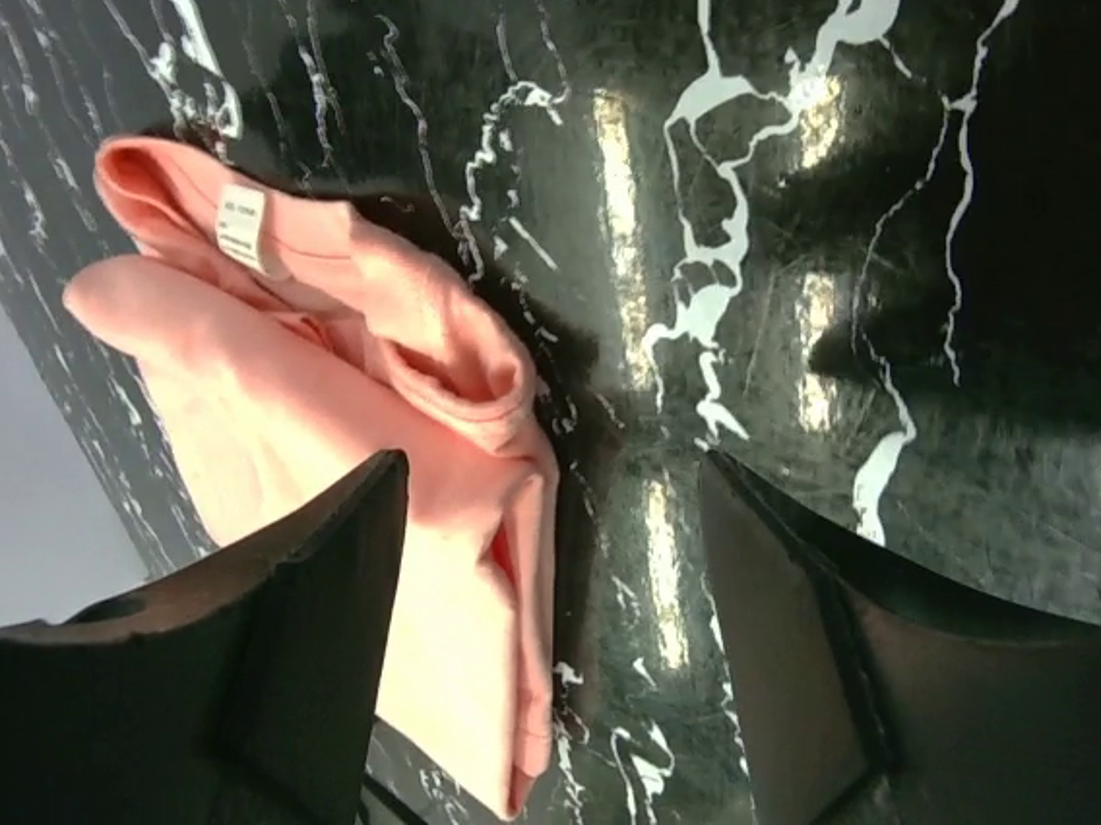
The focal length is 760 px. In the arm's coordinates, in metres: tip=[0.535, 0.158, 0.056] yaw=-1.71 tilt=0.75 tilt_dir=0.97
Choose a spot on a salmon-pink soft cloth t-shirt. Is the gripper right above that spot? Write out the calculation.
Salmon-pink soft cloth t-shirt: at (322, 359)
Where the gripper would land: (675, 372)
Gap right in the picture ≈ -0.119 m
Gap up in the picture ≈ -0.033 m
Picture right, in the arm's axes = (cos(yaw), sin(yaw)) = (cos(-1.71), sin(-1.71)) = (-0.139, -0.990)
Picture up, in the arm's axes = (-sin(yaw), cos(yaw)) = (0.990, -0.139)
Move = gap right × picture right + gap up × picture up = -0.119 × (-0.139, -0.990) + (-0.033) × (0.990, -0.139) = (-0.016, 0.122) m
Goal = tip + move = (0.535, 0.158) + (-0.016, 0.122) = (0.519, 0.280) m
Length of the move = √((-0.016)² + 0.122²) = 0.123 m
Lined up (within 0.02 m)? 0.123 ≥ 0.02, so no
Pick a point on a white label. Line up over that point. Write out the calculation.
White label: at (239, 215)
Where the gripper would land: (675, 372)
Gap right in the picture ≈ -0.169 m
Gap up in the picture ≈ 0.003 m
Picture right, in the arm's axes = (cos(yaw), sin(yaw)) = (cos(-1.71), sin(-1.71)) = (-0.139, -0.990)
Picture up, in the arm's axes = (-sin(yaw), cos(yaw)) = (0.990, -0.139)
Move = gap right × picture right + gap up × picture up = -0.169 × (-0.139, -0.990) + 0.003 × (0.990, -0.139) = (0.026, 0.167) m
Goal = tip + move = (0.535, 0.158) + (0.026, 0.167) = (0.561, 0.325) m
Length of the move = √(0.026² + 0.167²) = 0.169 m
Lined up already (within 0.02 m)? 0.169 ≥ 0.02, so no
